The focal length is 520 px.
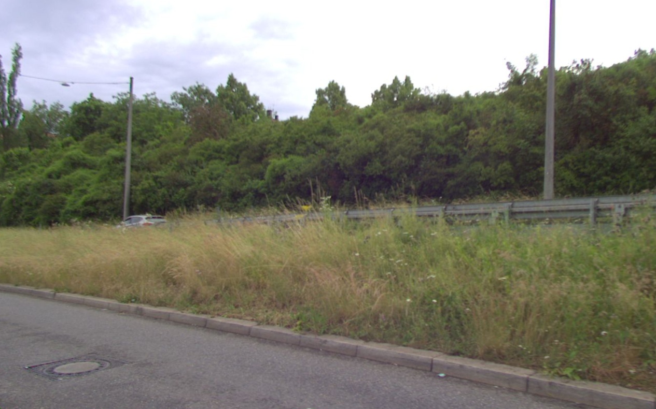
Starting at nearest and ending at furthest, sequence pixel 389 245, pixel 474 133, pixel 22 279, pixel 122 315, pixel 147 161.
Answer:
pixel 389 245 < pixel 122 315 < pixel 22 279 < pixel 474 133 < pixel 147 161

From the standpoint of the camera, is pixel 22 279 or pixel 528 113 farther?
pixel 528 113

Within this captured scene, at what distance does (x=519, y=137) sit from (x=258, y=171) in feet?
58.2

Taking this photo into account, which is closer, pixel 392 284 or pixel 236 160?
pixel 392 284

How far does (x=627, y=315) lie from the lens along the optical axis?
15.2ft

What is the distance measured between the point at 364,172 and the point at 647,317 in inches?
933

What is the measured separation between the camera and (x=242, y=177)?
116 ft

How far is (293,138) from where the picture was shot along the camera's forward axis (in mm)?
36284

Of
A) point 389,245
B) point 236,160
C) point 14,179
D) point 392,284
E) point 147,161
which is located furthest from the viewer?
point 14,179

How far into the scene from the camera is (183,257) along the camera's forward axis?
34.4 ft

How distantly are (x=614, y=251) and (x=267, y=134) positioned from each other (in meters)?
33.2

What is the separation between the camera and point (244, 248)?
9497mm

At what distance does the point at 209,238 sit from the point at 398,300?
18.4ft

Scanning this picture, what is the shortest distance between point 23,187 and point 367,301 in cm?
5166

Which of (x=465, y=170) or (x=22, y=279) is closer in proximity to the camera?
(x=22, y=279)

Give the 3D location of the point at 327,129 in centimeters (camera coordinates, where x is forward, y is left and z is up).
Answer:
(3674, 0, 516)

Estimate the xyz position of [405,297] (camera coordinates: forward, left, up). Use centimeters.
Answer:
(687, -105, -122)

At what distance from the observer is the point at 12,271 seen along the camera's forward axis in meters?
13.2

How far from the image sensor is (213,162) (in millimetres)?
39315

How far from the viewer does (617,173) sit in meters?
21.0

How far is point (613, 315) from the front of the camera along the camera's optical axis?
498 cm

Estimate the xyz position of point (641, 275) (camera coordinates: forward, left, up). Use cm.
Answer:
(540, -335, -74)

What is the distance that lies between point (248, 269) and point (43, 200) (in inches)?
1788
